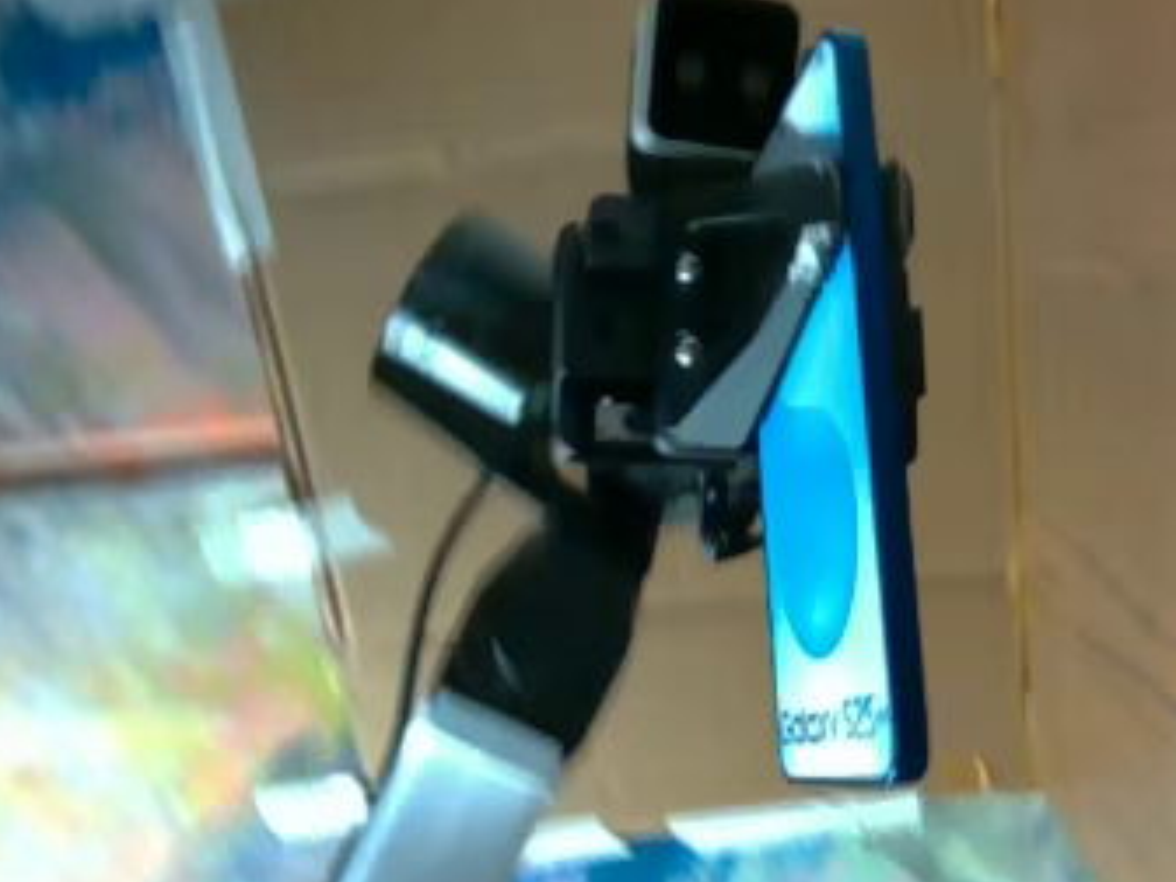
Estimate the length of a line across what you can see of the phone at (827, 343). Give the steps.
True size ≈ 14.6 cm
Endpoints: (811, 55), (853, 782)
Apparent size = √((853 - 811)² + (782 - 55)²) = 728 px
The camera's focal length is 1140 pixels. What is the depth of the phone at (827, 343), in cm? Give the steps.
Depth = focal length × true size / apparent size = 1140 × 14.6 / 728 = 22.9 cm
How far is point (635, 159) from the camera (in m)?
0.31
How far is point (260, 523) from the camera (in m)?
0.98
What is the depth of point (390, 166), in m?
0.89
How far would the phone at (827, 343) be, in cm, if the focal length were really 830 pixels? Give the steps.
Depth = focal length × true size / apparent size = 830 × 14.6 / 728 = 16.6 cm
